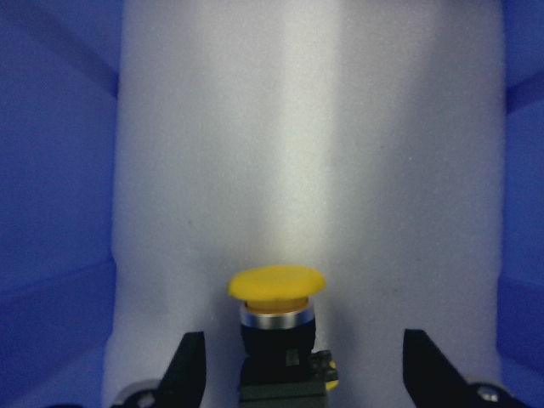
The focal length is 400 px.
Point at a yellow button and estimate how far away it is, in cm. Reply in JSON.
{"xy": [276, 288], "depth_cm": 14.8}
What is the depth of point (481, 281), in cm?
17.8
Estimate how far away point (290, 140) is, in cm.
18.1
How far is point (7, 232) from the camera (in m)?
0.112
